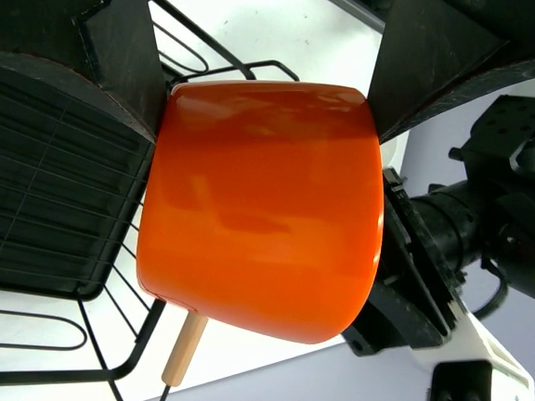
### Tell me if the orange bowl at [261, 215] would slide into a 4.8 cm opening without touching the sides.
No.

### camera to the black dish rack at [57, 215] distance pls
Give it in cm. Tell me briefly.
Close to 40.6 cm.

